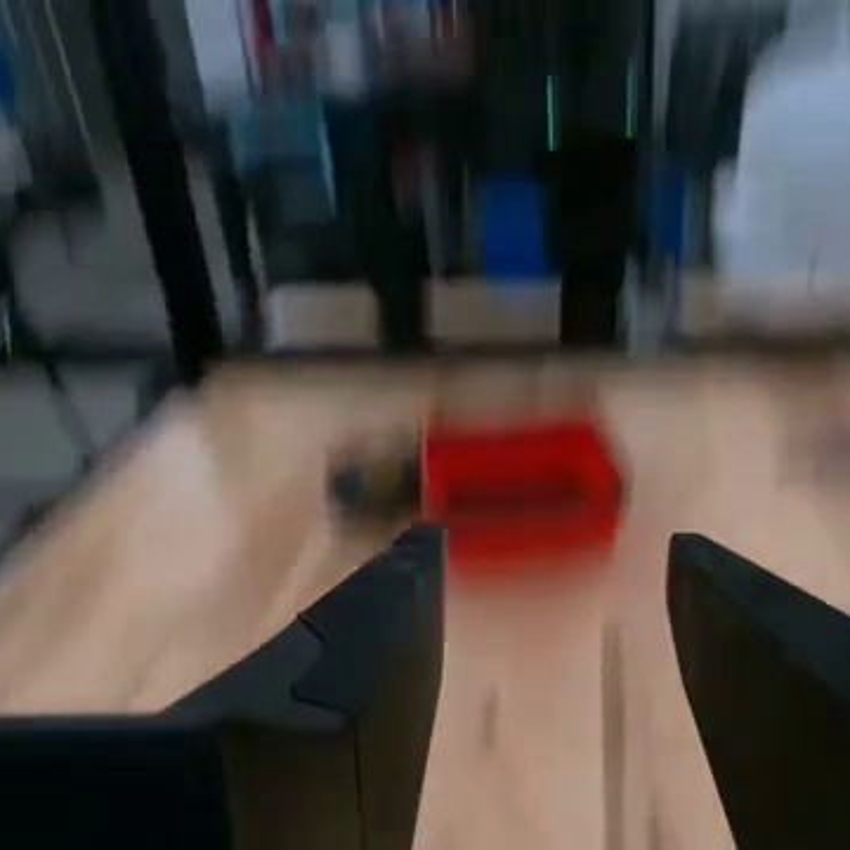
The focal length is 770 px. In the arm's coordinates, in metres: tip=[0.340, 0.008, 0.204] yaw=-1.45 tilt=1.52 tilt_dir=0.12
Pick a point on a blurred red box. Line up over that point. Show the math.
Blurred red box: at (522, 492)
Where the gripper would land: below the image
Gap right in the image ≈ -0.002 m
Gap up in the image ≈ 0.347 m
Image right, in the arm's axes = (cos(yaw), sin(yaw)) = (cos(-1.45), sin(-1.45)) = (0.121, -0.993)
Image up, in the arm's axes = (-sin(yaw), cos(yaw)) = (0.993, 0.121)
Move = gap right × image right + gap up × image up = -0.002 × (0.121, -0.993) + 0.347 × (0.993, 0.121) = (0.344, 0.044) m
Goal = tip + move = (0.340, 0.008) + (0.344, 0.044) = (0.684, 0.052) m
Length of the move = √(0.344² + 0.044²) = 0.347 m
Lined up already (within 0.02 m)? 0.347 ≥ 0.02, so no
